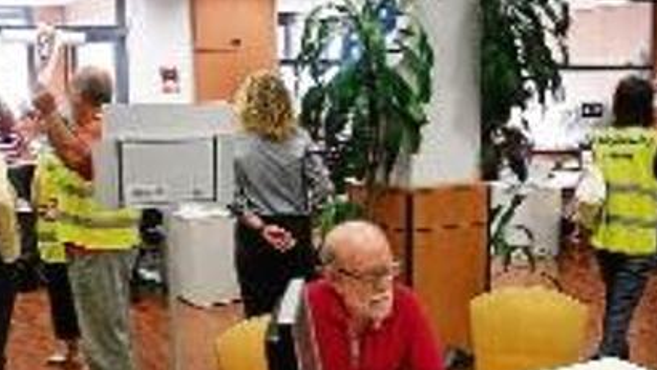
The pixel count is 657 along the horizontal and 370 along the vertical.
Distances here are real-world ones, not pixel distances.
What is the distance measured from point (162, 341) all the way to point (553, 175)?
195 inches

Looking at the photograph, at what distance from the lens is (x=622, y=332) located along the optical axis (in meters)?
4.78

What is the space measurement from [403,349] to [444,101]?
2.83 m

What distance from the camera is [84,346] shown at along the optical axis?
13.1 feet

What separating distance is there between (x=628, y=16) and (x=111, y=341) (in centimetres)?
1275

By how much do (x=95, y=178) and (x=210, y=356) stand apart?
3.02 metres

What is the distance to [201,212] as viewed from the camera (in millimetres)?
6970

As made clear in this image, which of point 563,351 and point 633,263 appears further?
point 633,263

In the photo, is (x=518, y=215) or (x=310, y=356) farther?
(x=518, y=215)

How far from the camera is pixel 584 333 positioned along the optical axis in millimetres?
3054

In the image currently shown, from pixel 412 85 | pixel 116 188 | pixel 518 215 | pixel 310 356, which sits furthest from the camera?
pixel 518 215

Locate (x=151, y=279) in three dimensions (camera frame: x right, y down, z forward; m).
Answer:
(-1.33, 0.71, 7.35)

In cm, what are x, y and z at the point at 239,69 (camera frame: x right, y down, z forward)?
(-84, -107, 938)

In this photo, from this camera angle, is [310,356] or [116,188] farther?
[116,188]

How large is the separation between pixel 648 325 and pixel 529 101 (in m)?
1.89

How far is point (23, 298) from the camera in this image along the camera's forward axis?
288 inches

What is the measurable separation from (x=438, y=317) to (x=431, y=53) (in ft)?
4.54

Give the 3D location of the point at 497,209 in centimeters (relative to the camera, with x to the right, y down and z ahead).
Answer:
(98, 14, 582)

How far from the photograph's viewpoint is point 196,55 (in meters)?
9.14

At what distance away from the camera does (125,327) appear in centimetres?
397

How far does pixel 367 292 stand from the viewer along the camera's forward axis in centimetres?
243

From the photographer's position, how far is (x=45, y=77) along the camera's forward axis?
3.30 meters

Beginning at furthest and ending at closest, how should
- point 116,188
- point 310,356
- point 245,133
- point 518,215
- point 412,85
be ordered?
point 518,215
point 412,85
point 245,133
point 116,188
point 310,356
